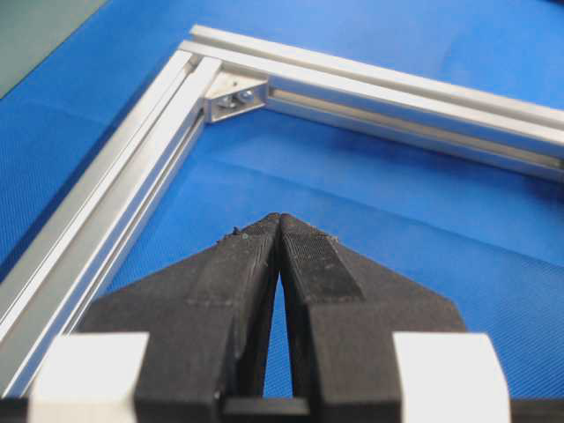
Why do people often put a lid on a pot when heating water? A lid keeps the heat in, so the water boils faster.
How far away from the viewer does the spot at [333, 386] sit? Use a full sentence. The spot at [333, 386] lies at roughly 2.4 inches from the camera.
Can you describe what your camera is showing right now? My dark gripper fingers with white patches reach over a blue surface, with two silver metal rails meeting at a corner joined by a bracket.
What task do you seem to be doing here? Unclear; no object is being held
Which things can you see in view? I can see two silver metal rails, a metal corner bracket, a blue surface and my dark gripper fingers with white patches.
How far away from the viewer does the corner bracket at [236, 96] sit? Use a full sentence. In this image, the depth of the corner bracket at [236, 96] is roughly 12.6 inches.
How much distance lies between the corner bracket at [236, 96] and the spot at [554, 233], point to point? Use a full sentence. A straight line from the corner bracket at [236, 96] to the spot at [554, 233] would be 7.3 inches long.
